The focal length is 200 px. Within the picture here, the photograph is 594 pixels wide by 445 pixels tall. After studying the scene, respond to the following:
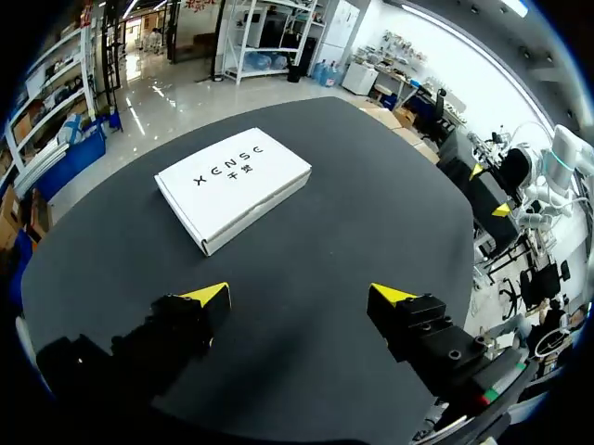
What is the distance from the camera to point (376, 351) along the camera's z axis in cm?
19.8

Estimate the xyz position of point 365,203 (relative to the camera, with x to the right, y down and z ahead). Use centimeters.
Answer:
(12.0, -2.7, 34.1)

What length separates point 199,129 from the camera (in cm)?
36.0

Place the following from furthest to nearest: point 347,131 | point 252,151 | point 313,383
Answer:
point 347,131 > point 252,151 > point 313,383

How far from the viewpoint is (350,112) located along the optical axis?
1.908ft

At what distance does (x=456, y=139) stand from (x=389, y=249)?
1500 millimetres

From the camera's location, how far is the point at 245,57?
2202 millimetres

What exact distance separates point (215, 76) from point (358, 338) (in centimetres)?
360.6

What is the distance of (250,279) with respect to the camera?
0.222 meters

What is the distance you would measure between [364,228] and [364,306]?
127mm

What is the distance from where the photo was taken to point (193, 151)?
0.319m

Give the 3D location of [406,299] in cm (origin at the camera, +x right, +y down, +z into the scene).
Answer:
(4.8, 3.7, 7.3)

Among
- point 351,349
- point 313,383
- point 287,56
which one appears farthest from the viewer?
point 287,56

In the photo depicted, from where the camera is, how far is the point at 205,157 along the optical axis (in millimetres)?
263

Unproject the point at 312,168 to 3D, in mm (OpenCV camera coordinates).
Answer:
(25, -94, 360)

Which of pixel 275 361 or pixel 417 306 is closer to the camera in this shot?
pixel 417 306

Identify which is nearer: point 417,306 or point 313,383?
point 417,306

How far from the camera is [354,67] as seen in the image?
2.842m

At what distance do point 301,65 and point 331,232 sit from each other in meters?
4.011

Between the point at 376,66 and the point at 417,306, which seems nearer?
the point at 417,306

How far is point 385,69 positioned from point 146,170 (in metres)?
4.530

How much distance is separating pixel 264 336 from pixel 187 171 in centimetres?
23.8

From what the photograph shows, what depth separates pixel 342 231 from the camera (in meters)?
0.293
